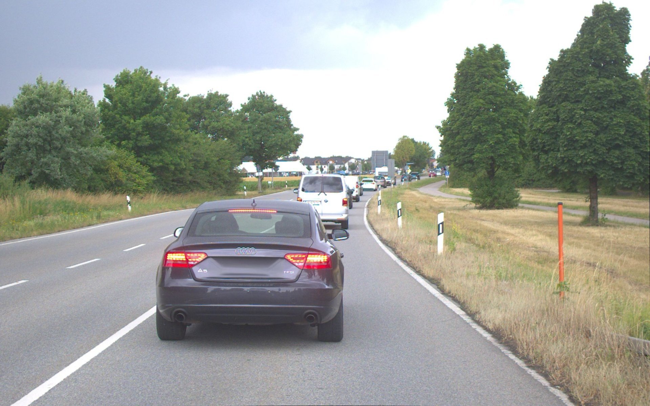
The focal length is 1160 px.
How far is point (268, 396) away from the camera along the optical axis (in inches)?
339

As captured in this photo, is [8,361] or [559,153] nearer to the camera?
[8,361]

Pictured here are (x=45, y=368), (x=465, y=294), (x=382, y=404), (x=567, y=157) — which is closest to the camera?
(x=382, y=404)

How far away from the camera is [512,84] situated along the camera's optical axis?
7216 centimetres

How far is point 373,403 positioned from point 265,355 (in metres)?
2.40

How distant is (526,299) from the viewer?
46.0 ft

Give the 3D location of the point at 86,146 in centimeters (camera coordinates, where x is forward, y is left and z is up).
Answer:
(6024, 1227, 269)

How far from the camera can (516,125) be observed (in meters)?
71.9

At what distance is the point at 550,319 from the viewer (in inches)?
468

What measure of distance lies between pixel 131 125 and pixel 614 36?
3786 centimetres

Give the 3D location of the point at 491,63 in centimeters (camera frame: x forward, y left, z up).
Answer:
(7272, -1055, 847)

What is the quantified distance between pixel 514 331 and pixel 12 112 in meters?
59.7

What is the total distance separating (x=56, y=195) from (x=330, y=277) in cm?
4592

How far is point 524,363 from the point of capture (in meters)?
10.3

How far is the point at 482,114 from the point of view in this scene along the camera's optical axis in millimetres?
72686

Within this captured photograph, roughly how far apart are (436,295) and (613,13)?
1559 inches

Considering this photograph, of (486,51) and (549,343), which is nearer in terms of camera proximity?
(549,343)

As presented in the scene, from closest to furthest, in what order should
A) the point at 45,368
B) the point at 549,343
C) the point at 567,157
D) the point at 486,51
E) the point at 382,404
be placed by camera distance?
1. the point at 382,404
2. the point at 45,368
3. the point at 549,343
4. the point at 567,157
5. the point at 486,51

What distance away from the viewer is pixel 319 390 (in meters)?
8.85

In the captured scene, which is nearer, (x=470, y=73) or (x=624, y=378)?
(x=624, y=378)

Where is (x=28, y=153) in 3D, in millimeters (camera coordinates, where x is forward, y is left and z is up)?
(66455, 16838, 2585)

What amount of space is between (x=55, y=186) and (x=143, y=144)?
2243 centimetres

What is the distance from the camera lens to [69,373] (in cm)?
957
